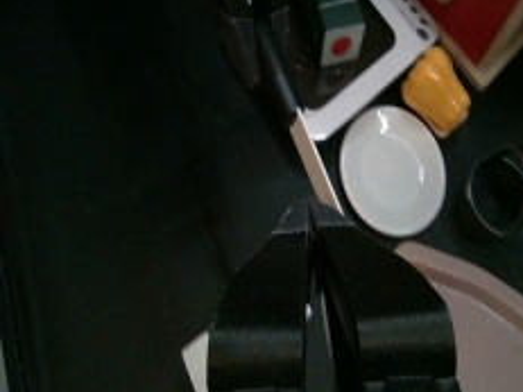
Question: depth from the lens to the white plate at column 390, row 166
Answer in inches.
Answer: The camera is 13.2in from the white plate at column 390, row 166.

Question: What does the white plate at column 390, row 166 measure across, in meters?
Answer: I'd estimate 0.099m.

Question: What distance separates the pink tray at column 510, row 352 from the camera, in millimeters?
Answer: Approximately 287mm.

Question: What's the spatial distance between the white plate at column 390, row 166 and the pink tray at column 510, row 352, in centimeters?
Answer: About 15.1cm.

